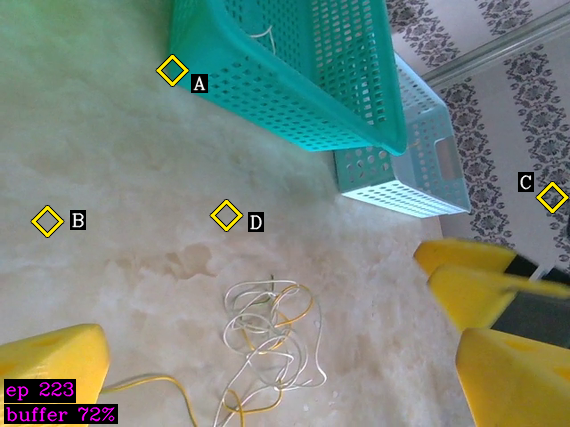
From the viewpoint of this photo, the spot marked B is 205 mm away.
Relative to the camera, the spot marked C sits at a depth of 654 mm.
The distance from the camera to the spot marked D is 307 mm.
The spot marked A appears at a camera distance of 285 mm.
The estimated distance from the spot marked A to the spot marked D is 127 mm.
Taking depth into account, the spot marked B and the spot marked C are 793 mm apart.
